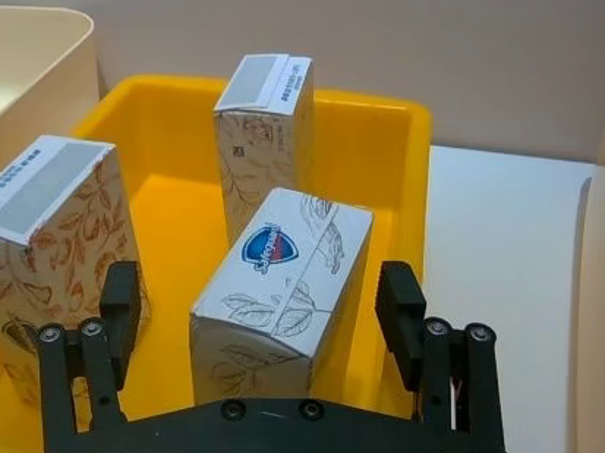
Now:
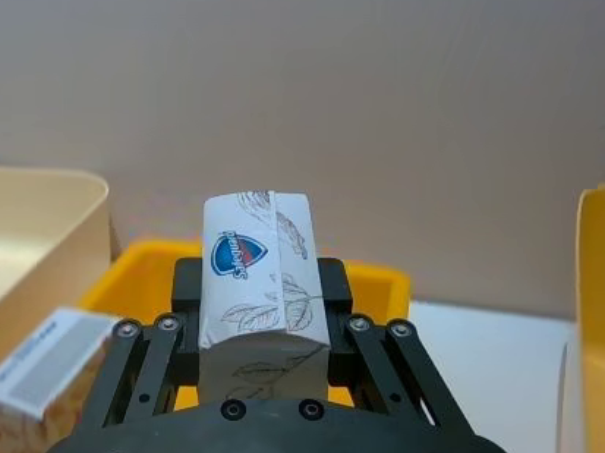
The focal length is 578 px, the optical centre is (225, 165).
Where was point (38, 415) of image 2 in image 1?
[24, 242]
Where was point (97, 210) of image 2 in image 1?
[81, 45]
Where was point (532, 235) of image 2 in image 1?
[561, 69]
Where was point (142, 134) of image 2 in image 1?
out of view
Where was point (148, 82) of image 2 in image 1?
out of view
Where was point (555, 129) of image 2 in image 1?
out of view
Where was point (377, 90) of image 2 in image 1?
out of view
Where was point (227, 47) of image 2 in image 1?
out of view
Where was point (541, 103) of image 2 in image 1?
out of view
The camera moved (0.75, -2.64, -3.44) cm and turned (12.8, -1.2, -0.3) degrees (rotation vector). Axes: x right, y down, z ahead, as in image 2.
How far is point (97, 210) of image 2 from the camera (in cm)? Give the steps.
Match in image 1: (81, 45)
Lens distortion: small
With the camera's turn undone = (81, 45) rotated by (-12.8, 1.2, 0.3) degrees = (97, 175)
Shift in y = 175 - 210 = -35 px
Pixels from centre = 175 - 165 = 10 px
Depth = (focal length × move down - pixels from centre × move ahead) / shift = (578 × (-2.64) - 10 × (-3.44)) / (-35) = (-1525.92 - (-34.4)) / (-35) = -1491.52 / (-35) = 42.6 cm
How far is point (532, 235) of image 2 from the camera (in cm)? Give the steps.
Match in image 1: (561, 69)
Lens distortion: small
With the camera's turn undone = (561, 69) rotated by (-12.8, 1.2, 0.3) degrees = (574, 200)
Shift in x = 574 - 532 = 42 px
Pixels from centre = 574 - 225 = 349 px
Depth = (focal length × move right - pixels from centre × move ahead) / shift = (578 × 0.75 - 349 × (-3.44)) / 42 = (433.5 - (-1200.56)) / 42 = 1634.06 / 42 = 38.9 cm
